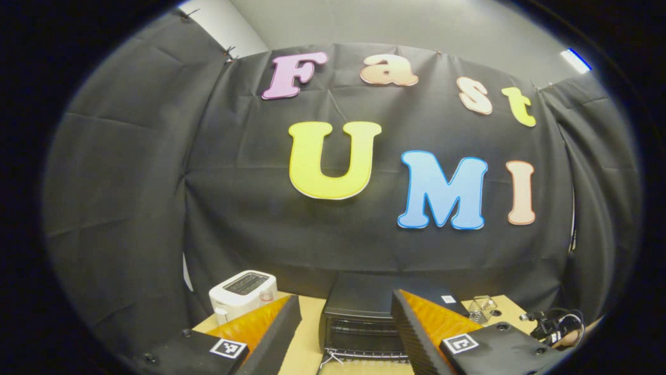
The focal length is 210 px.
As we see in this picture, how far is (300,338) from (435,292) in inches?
16.67

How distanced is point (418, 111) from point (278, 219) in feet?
2.532

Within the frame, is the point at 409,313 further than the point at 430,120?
No

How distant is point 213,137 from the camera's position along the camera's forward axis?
0.827m

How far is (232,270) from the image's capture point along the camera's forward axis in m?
0.768

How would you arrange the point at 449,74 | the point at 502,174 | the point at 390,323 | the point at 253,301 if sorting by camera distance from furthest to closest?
the point at 449,74
the point at 502,174
the point at 253,301
the point at 390,323

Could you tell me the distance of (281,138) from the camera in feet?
2.675

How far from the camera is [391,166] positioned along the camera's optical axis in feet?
2.408

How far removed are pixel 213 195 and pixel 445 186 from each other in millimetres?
967

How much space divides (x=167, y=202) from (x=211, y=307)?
65.4cm

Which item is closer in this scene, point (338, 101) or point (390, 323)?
point (390, 323)

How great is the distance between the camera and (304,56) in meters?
0.893

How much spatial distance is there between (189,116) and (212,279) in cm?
90.9

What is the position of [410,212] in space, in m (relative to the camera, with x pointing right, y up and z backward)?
(0.284, -0.101, -0.693)

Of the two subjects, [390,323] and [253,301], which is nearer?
[390,323]

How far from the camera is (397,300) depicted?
4.77 inches

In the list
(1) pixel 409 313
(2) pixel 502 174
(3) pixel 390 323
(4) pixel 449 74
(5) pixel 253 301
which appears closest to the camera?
(1) pixel 409 313

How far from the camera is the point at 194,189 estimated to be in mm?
777

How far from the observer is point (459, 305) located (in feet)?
1.114

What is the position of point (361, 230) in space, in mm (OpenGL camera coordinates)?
(106, -177, -714)

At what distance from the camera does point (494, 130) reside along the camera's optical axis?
27.17 inches

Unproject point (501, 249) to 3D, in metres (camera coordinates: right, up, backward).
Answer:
(0.725, -0.279, -0.602)

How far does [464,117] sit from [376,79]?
0.448 meters
